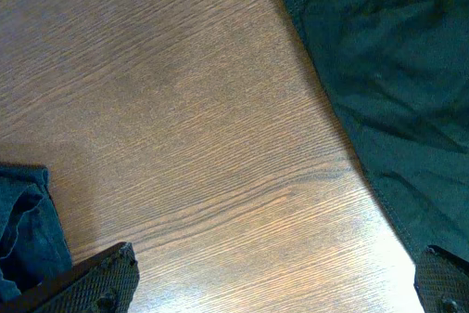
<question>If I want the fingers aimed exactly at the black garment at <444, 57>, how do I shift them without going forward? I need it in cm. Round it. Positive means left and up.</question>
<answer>(-14, 4)</answer>
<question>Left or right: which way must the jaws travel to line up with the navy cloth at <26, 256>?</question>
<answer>left</answer>
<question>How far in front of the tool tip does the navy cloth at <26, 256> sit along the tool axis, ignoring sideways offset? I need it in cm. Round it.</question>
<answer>17</answer>
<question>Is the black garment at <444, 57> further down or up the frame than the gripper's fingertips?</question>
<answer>up</answer>
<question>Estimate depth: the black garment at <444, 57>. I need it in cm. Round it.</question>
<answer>24</answer>
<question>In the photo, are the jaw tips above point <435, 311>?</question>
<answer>yes</answer>
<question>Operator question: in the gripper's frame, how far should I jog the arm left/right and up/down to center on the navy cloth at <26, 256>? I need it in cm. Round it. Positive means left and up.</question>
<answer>(27, -17)</answer>
